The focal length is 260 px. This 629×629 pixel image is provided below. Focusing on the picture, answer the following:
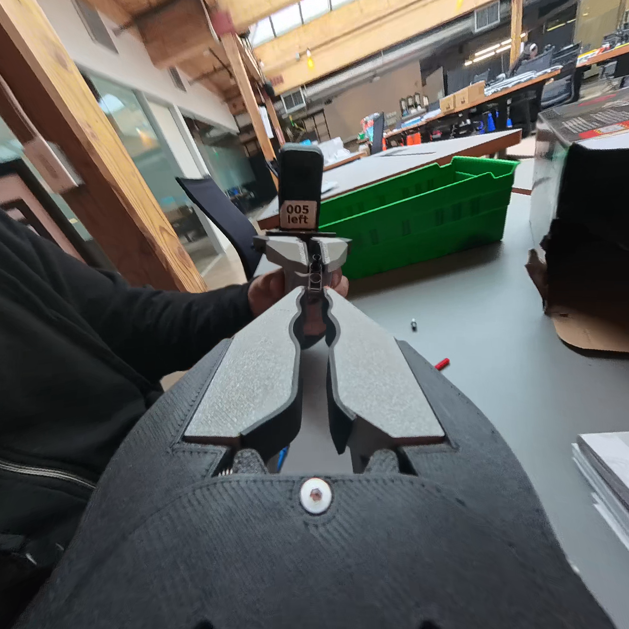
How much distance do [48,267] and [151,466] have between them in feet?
1.283

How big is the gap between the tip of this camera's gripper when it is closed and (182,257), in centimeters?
101.8

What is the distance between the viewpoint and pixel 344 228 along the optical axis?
0.385m

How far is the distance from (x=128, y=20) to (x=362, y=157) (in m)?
3.747

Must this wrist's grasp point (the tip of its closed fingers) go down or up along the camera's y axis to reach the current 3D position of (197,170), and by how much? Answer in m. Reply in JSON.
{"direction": "up", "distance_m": 2.565}

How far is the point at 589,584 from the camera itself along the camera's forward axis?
116 mm

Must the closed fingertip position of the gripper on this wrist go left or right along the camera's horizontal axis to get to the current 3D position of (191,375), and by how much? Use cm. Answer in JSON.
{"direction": "left", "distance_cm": 3.7}

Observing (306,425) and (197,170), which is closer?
(306,425)

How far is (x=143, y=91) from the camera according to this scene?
11.614 feet

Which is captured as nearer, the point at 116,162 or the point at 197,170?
the point at 116,162

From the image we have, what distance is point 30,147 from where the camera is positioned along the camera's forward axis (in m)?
0.684

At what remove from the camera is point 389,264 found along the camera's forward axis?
0.423 metres

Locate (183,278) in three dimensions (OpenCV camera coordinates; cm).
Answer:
(-48.0, -13.2, 97.0)

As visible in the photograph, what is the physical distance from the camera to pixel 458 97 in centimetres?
259.1

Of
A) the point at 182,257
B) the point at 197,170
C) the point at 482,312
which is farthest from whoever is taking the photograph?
the point at 197,170

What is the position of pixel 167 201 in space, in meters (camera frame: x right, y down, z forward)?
(-2.247, -1.726, 4.036)

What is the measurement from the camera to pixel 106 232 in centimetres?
84.5

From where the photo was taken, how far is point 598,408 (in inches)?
6.73

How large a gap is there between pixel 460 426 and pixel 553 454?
152 mm

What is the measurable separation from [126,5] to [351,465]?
5674mm

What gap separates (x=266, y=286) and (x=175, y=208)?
184.43 inches

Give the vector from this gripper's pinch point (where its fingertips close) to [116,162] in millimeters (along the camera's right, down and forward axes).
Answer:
(-610, -453, 661)

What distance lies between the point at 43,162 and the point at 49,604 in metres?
1.046

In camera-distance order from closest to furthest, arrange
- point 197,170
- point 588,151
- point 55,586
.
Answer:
point 55,586, point 588,151, point 197,170

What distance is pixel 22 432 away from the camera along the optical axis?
9.32 inches

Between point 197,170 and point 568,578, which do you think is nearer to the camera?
point 568,578

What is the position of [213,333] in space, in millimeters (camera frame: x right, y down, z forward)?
(-136, 26, 357)
